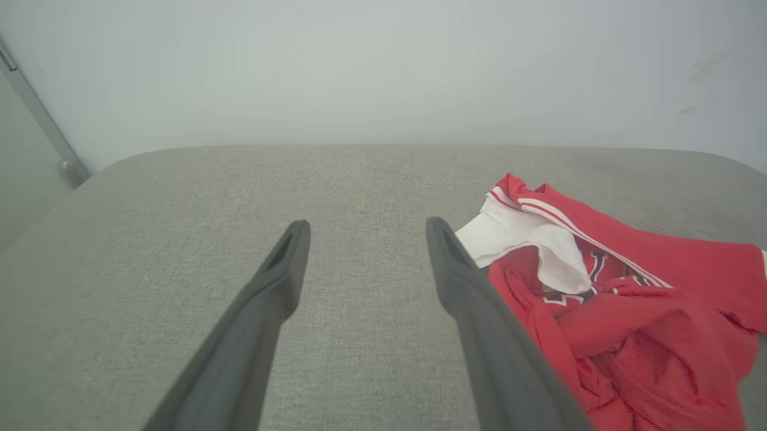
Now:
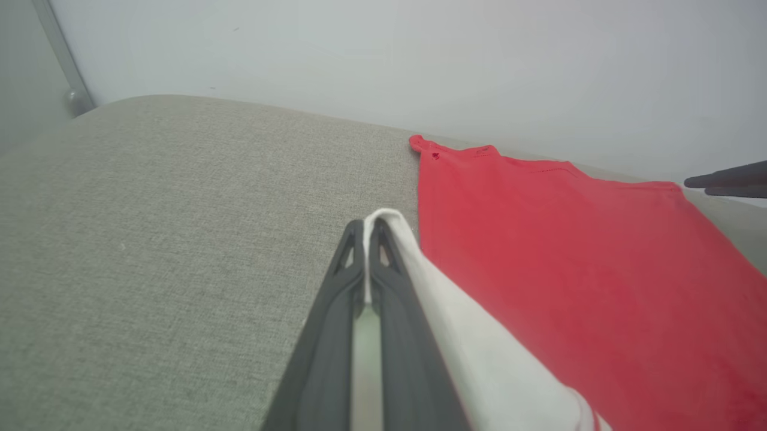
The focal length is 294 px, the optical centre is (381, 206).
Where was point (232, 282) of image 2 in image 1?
[229, 287]
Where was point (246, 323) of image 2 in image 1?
hidden
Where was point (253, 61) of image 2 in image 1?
[220, 106]
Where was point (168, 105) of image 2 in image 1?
[155, 162]
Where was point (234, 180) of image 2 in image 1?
[219, 214]
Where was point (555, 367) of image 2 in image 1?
hidden
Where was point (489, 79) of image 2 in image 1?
[426, 85]
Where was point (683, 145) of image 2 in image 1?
[610, 107]
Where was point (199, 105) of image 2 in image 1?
[180, 157]
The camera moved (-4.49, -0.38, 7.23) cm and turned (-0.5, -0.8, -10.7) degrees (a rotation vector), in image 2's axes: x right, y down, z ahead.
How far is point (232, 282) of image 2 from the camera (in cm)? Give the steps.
Match in image 1: (229, 287)
Lens distortion: small
Without the rotation = (229, 287) rotated by (0.5, 0.8, 10.7) degrees = (222, 255)
Parallax in y = 255 - 282 = -27 px
Pixels from centre = 255 - 206 = 49 px
Depth = (focal length × move down - pixels from centre × move ahead) / parallax = (294 × (-0.38) - 49 × 7.23) / (-27) = (-111.72 - 354.27) / (-27) = -465.99 / (-27) = 17.3 cm
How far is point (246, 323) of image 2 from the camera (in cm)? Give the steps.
Match in image 1: hidden, so can't triangulate
Depth ≈ 15.9 cm
